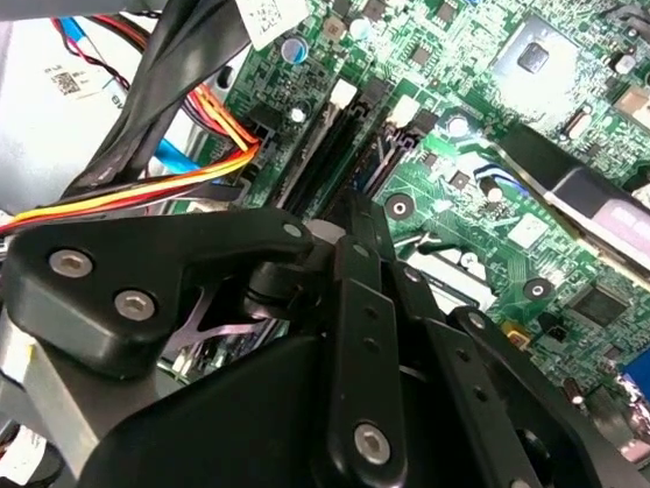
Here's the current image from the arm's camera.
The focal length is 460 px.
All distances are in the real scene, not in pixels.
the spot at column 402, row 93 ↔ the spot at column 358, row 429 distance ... 133mm
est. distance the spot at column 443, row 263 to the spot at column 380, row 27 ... 96mm
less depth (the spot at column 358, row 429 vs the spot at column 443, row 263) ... The spot at column 358, row 429
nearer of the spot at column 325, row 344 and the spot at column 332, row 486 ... The spot at column 332, row 486
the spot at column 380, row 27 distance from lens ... 158mm
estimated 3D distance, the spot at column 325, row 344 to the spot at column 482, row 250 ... 132mm
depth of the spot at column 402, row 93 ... 168mm
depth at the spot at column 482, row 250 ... 198mm
